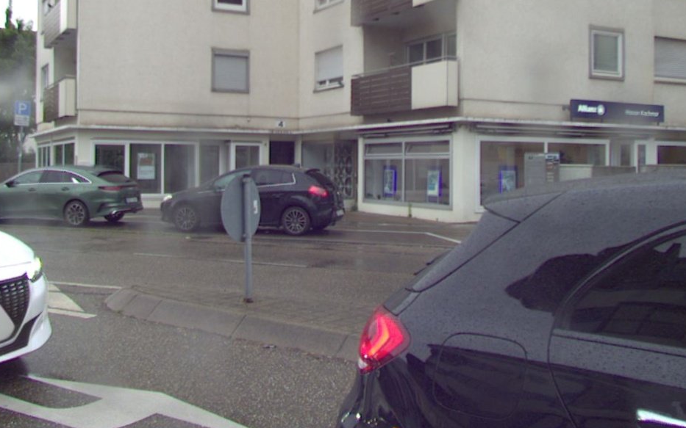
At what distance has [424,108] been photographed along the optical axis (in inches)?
778

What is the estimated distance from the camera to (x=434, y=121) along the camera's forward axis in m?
19.5

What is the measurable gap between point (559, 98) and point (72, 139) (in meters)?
15.1

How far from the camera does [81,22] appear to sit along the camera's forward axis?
2248cm

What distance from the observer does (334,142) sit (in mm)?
24624

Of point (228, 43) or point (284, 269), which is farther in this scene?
point (228, 43)

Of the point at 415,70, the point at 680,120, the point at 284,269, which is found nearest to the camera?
the point at 284,269

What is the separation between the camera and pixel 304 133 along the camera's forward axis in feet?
83.9

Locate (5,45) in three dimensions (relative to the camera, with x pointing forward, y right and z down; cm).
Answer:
(3590, -1741, -840)

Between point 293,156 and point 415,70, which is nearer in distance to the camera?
point 415,70

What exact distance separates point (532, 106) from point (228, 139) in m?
10.5

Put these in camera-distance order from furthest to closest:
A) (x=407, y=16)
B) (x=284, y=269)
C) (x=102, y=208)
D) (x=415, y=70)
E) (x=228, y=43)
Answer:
(x=228, y=43), (x=407, y=16), (x=415, y=70), (x=102, y=208), (x=284, y=269)

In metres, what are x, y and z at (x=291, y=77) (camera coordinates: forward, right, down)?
(26.56, -1.90, -4.85)

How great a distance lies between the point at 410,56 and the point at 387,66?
3.13ft

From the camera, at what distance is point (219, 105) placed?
989 inches

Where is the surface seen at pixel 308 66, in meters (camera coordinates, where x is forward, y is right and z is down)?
(26.02, -1.25, -5.16)

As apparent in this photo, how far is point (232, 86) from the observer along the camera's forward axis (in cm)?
2532

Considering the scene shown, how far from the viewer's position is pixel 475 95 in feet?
63.0

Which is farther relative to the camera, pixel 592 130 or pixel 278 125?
pixel 278 125

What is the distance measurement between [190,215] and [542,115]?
33.3 ft

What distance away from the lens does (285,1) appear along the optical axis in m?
26.3

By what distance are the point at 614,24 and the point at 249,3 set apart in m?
11.9

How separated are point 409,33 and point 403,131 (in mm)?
4162
